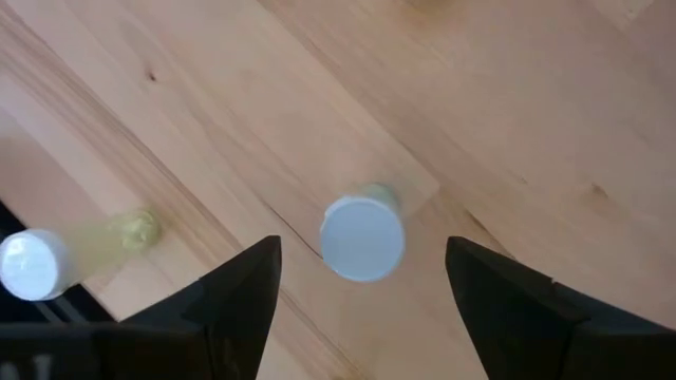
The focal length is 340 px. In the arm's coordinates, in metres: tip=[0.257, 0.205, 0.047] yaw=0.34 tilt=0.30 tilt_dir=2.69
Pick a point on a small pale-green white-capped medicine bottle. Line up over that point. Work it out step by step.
Small pale-green white-capped medicine bottle: at (362, 236)
Going straight down, the gripper lands at: (369, 248)
Error right in the image ≈ -0.001 m
Error up in the image ≈ 0.005 m
Image right, in the arm's axes = (cos(yaw), sin(yaw)) = (cos(0.34), sin(0.34)) = (0.943, 0.333)
Image up, in the arm's axes = (-sin(yaw), cos(yaw)) = (-0.333, 0.943)
Move = error right × image right + error up × image up = -0.001 × (0.943, 0.333) + 0.005 × (-0.333, 0.943) = (-0.003, 0.004) m
Goal = tip + move = (0.257, 0.205) + (-0.003, 0.004) = (0.254, 0.209) m
Length of the move = √((-0.003)² + 0.004²) = 0.005 m
Lined up before the move (within 0.02 m)? 0.005 < 0.02, so yes
